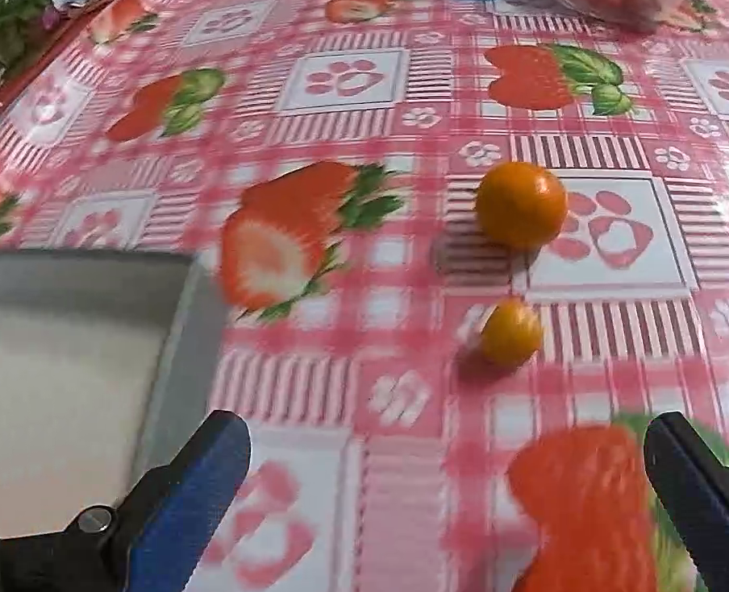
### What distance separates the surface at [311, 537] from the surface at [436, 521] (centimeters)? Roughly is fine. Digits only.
4

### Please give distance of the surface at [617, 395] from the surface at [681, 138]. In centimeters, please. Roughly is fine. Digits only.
15

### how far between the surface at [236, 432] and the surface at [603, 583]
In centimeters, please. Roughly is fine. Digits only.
11

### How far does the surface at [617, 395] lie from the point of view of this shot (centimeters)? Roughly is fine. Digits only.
15

